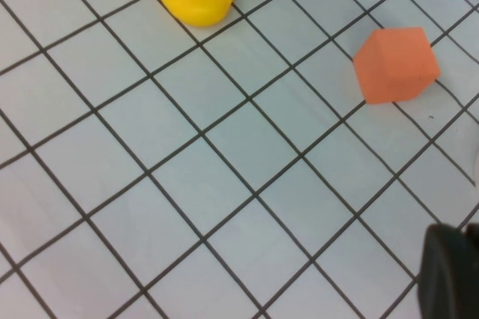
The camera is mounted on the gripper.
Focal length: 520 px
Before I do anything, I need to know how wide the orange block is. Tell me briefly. About 5.0 centimeters across.
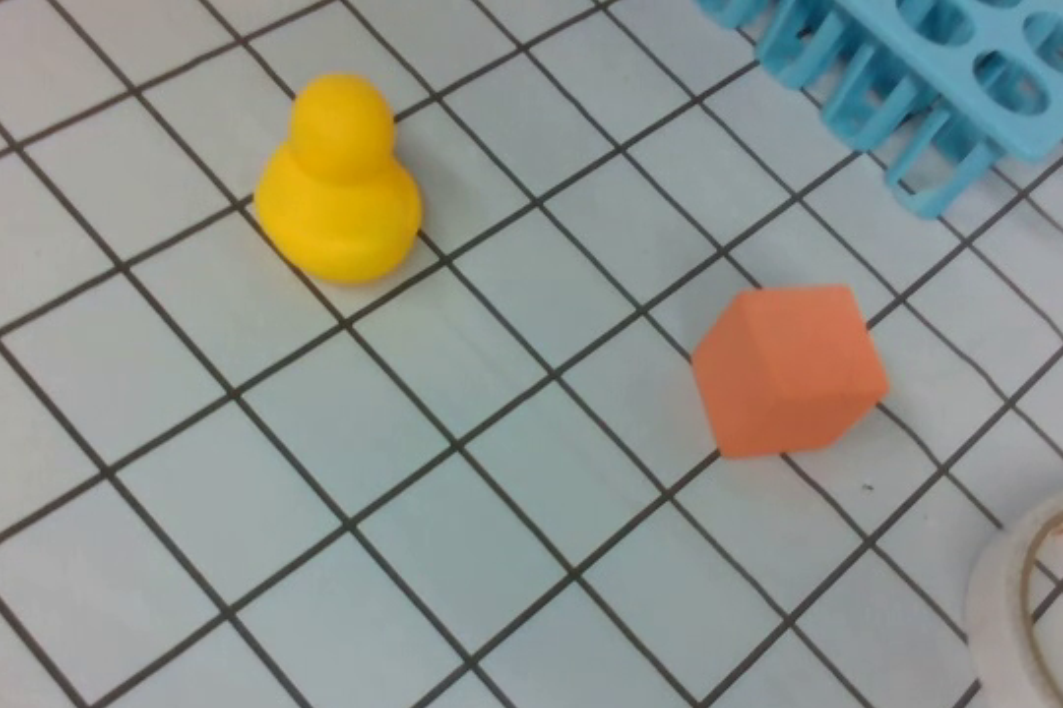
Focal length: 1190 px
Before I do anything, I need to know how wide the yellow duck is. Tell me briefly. About 4.5 centimeters across.
